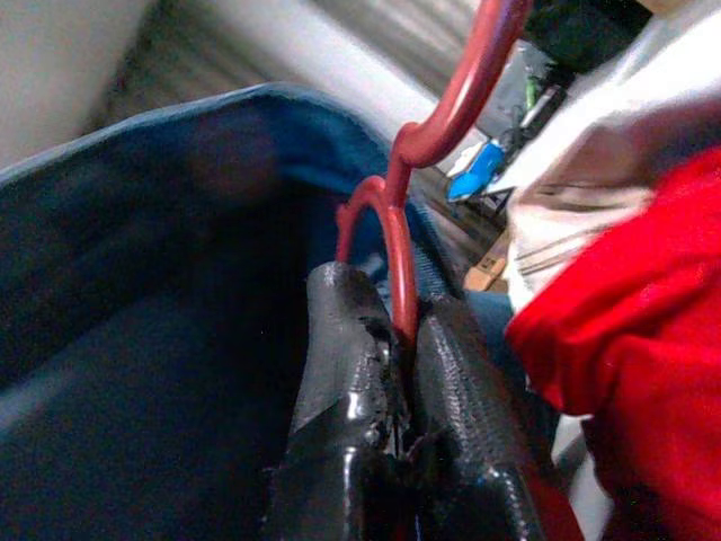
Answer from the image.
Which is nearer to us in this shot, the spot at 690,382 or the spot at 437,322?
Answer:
spot at 437,322
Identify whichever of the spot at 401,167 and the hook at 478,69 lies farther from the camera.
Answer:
spot at 401,167
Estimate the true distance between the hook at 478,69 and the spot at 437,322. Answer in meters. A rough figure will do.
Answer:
0.04
